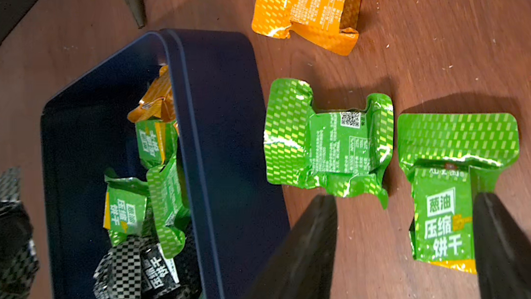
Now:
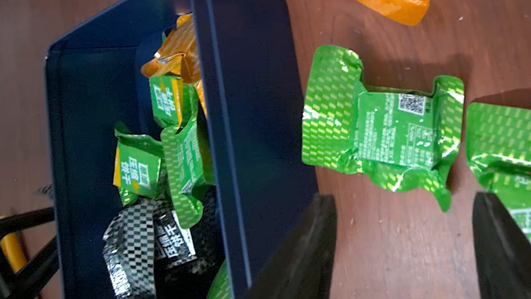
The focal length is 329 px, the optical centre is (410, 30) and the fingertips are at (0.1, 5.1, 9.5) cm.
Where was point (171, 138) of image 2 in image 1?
[156, 178]
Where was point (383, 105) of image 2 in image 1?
[329, 123]
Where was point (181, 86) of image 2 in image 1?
[164, 128]
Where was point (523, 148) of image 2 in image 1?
[436, 145]
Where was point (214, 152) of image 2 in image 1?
[188, 183]
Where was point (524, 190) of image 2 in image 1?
[437, 179]
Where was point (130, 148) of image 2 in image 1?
[118, 190]
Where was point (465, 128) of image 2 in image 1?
[396, 135]
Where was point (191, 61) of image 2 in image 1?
[170, 103]
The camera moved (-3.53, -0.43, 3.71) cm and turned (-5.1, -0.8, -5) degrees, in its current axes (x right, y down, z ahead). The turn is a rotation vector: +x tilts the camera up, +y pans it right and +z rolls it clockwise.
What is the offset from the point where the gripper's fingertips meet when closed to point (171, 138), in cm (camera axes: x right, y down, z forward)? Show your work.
Same point in image 1: (156, 178)
Lens distortion: small, but non-square pixels can throw off triangulation
Estimated depth ~ 22.7 cm
Right of the camera ~ -16.5 cm
Down from the camera ~ 7.0 cm
Offset = (right, down, depth) - fingertips = (-16.5, 7.0, 22.7) - (0.1, 5.1, 9.5) = (-16.6, 1.9, 13.2) cm
Between the fingers? no
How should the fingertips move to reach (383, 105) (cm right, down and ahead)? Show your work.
Same point in image 1: (329, 123)
Lens distortion: small
Corrected for the turn = (329, 123) rotated by (5.1, 0.8, 5) degrees = (329, 85)
Parallax in x = 329 - 383 = -54 px
Pixels from centre = 329 - 410 = -81 px
Depth = (focal length * move right - pixels from centre * move ahead) / parallax = (329 * (-3.53) - (-81) * 3.71) / (-54) = (-1161.37 - (-300.51)) / (-54) = -860.86 / (-54) = 15.9 cm
Right of the camera ~ -1.3 cm
Down from the camera ~ 3.4 cm
Offset = (right, down, depth) - fingertips = (-1.3, 3.4, 15.9) - (0.1, 5.1, 9.5) = (-1.4, -1.7, 6.4) cm
Between the fingers? no
